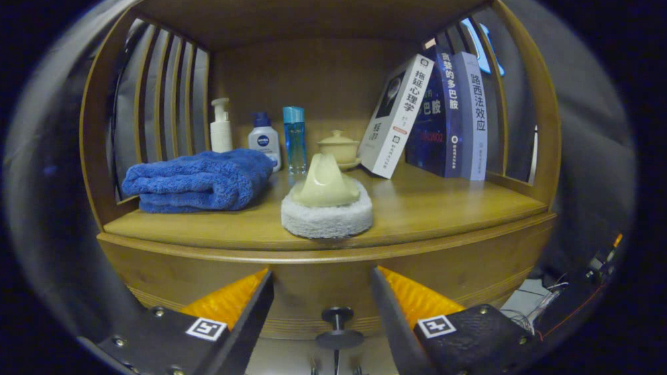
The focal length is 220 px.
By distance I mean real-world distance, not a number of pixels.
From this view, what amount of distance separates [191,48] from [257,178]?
40.1 centimetres

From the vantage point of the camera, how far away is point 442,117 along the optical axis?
1.005 ft

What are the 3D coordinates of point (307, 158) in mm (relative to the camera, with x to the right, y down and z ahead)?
(-58, -75, 476)

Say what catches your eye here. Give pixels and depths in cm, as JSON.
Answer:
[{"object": "wooden cabinet", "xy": [161, 271], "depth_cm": 13.8}, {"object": "bench", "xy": [426, 209], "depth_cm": 20.1}, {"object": "folded blue towel", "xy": [201, 181], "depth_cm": 18.7}, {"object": "little lidded pot", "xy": [338, 146], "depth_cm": 37.1}, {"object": "drawer", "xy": [320, 288], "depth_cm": 14.5}]

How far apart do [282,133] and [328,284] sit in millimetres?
406

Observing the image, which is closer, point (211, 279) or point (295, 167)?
point (211, 279)

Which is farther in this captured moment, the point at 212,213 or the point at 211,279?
the point at 212,213

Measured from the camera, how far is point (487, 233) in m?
0.15

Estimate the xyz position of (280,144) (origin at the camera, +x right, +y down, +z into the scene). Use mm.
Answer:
(-118, -110, 467)

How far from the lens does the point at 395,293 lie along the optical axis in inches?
4.27

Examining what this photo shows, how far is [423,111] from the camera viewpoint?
14.28 inches

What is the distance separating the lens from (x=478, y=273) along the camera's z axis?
0.16 m

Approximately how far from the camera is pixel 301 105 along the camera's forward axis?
1.501ft

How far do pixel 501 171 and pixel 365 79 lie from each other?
14.47 inches

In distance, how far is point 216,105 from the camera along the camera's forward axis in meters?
0.37

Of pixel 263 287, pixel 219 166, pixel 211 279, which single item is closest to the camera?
pixel 263 287

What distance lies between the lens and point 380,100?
43.0 centimetres

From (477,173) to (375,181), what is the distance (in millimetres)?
173
